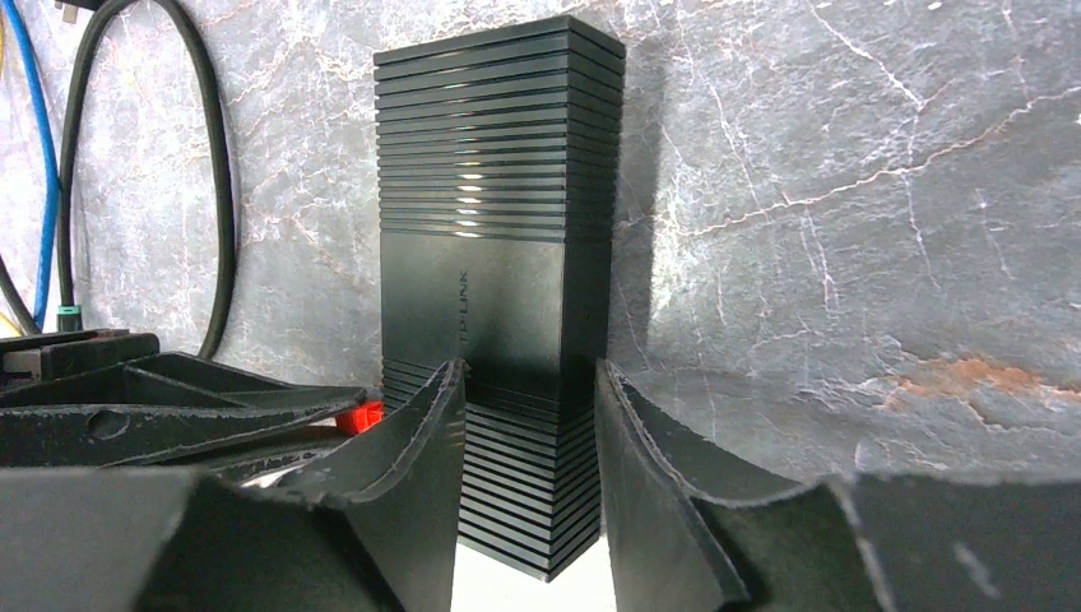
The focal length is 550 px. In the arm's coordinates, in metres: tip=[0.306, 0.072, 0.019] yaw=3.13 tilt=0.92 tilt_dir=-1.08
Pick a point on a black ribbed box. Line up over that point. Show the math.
Black ribbed box: at (501, 98)
Where the gripper would land: (533, 371)
Error right in the picture ≈ -0.002 m
Error up in the picture ≈ 0.069 m
Picture right, in the arm's axes = (cos(yaw), sin(yaw)) = (cos(3.13), sin(3.13)) = (-1.000, 0.012)
Picture up, in the arm's axes = (-sin(yaw), cos(yaw)) = (-0.012, -1.000)
Move = error right * picture right + error up * picture up = -0.002 * (-1.000, 0.012) + 0.069 * (-0.012, -1.000) = (0.001, -0.069) m
Target = tip + move = (0.306, 0.072) + (0.001, -0.069) = (0.307, 0.003) m
Length of the move = sqrt(0.001^2 + (-0.069)^2) = 0.069 m
Already lined up (within 0.02 m)? 0.069 >= 0.02, so no
